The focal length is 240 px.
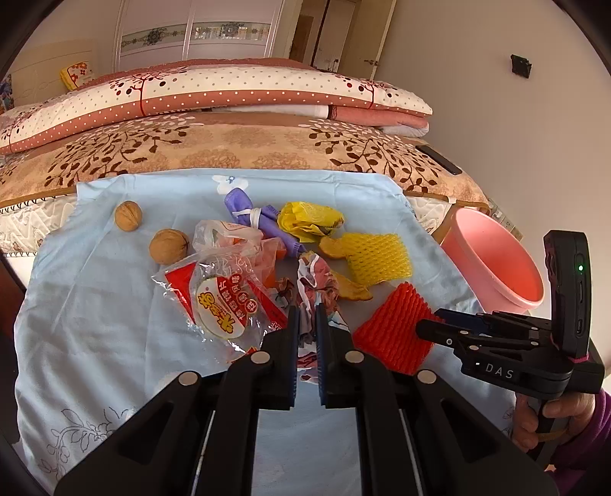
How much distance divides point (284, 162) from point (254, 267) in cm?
26.6

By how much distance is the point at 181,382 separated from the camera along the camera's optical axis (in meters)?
0.059

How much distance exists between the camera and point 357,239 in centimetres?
23.5

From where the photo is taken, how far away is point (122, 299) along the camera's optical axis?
0.508 feet

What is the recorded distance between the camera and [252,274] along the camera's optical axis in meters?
0.152

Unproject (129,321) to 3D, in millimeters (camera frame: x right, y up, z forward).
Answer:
(-143, -57, 145)

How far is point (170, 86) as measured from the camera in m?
0.389

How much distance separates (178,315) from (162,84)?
564mm

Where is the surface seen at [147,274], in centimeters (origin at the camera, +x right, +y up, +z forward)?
(-14.5, -2.1, 18.0)

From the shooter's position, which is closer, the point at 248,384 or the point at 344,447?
the point at 248,384

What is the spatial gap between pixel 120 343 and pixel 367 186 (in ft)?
1.236

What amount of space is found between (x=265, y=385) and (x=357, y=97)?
0.664 meters

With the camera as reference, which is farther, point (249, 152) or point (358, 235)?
point (249, 152)

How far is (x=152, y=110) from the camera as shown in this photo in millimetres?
409

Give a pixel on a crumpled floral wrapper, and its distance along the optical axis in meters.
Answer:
(317, 282), 0.137 meters

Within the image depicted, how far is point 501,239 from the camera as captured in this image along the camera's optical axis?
1.161ft

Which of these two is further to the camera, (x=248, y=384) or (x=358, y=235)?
(x=358, y=235)

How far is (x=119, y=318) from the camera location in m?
0.143
